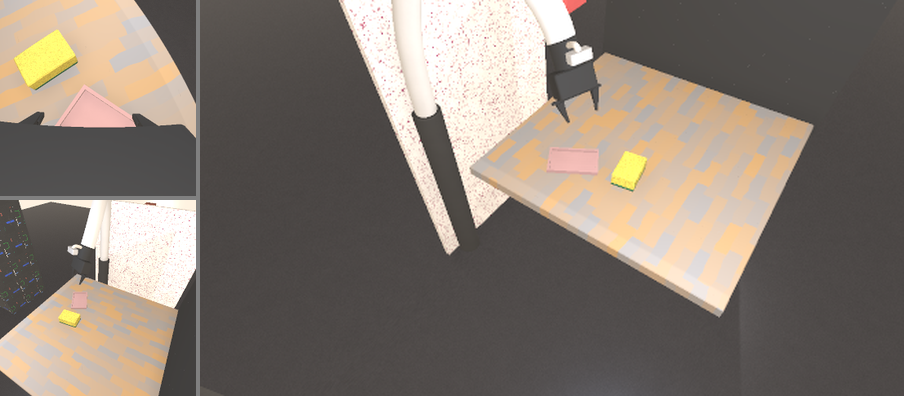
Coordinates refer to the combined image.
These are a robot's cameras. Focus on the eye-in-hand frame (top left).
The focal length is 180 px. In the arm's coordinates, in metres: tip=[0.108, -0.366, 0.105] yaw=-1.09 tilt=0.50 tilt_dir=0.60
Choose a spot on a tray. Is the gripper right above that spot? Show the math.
Tray: pixel (94, 111)
Going straight down, the gripper lands at: (94, 117)
Error right in the image ≈ 0.000 m
Error up in the image ≈ 0.009 m
Image right, in the arm's axes = (cos(yaw), sin(yaw)) = (cos(-1.09), sin(-1.09)) = (0.462, -0.887)
Image up, in the arm's axes = (-sin(yaw), cos(yaw)) = (0.887, 0.462)
Move = error right × image right + error up × image up = 0.000 × (0.462, -0.887) + 0.009 × (0.887, 0.462) = (0.008, 0.004) m
New position = tip + move = (0.108, -0.366) + (0.008, 0.004) = (0.116, -0.362) m
Length of the move = √(0.008² + 0.004²) = 0.009 m
Lined up (within 0.02 m)? 0.009 < 0.02, so yes
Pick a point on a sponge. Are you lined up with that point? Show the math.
Sponge: pixel (45, 60)
Going straight down, the gripper lands at: (94, 117)
Error right in the image ≈ -0.080 m
Error up in the image ≈ 0.090 m
Image right, in the arm's axes = (cos(yaw), sin(yaw)) = (cos(-1.09), sin(-1.09)) = (0.462, -0.887)
Image up, in the arm's axes = (-sin(yaw), cos(yaw)) = (0.887, 0.462)
Move = error right × image right + error up × image up = -0.080 × (0.462, -0.887) + 0.090 × (0.887, 0.462) = (0.043, 0.113) m
New position = tip + move = (0.108, -0.366) + (0.043, 0.113) = (0.151, -0.253) m
Length of the move = √(0.043² + 0.113²) = 0.121 m
Lined up (within 0.02 m)? 0.121 ≥ 0.02, so no
